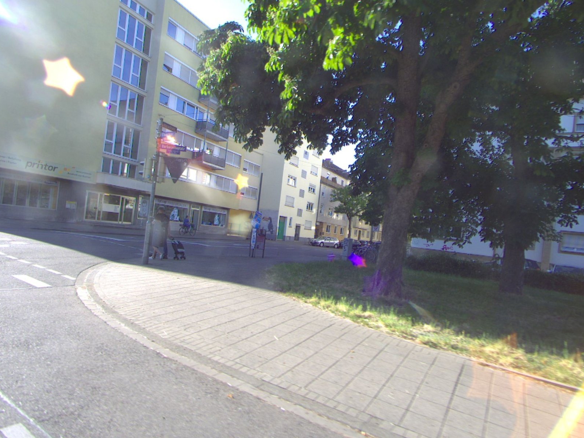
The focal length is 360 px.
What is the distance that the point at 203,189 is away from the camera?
1503 inches

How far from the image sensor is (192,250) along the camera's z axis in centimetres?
1748

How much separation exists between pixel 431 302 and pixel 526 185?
630cm

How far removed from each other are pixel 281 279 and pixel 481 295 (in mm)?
6790

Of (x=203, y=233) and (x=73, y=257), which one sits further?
(x=203, y=233)

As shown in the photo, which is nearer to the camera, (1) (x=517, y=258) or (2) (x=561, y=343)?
(2) (x=561, y=343)

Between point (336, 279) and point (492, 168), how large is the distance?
8040 mm

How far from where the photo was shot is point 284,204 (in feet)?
161

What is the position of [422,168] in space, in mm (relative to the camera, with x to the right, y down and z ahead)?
(2847, -1061, 8012)

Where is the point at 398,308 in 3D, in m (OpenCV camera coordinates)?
(2.09, 1.69, 7.06)

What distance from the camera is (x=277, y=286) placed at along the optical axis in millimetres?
7953

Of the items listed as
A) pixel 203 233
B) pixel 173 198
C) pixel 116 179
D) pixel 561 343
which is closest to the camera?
pixel 561 343

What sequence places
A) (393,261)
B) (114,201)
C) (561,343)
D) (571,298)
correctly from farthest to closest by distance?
(114,201) > (571,298) > (393,261) > (561,343)

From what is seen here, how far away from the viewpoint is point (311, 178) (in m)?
56.1

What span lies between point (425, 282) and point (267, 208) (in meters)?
36.2

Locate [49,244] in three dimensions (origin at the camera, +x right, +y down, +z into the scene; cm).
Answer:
(-834, 83, 1217)

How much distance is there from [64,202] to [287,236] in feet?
95.8

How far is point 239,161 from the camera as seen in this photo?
4356 cm

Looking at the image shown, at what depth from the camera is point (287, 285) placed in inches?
325

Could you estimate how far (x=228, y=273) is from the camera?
31.3 ft

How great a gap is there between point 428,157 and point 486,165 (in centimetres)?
700

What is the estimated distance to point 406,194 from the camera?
8.25 m

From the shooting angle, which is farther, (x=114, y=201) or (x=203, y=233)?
(x=203, y=233)
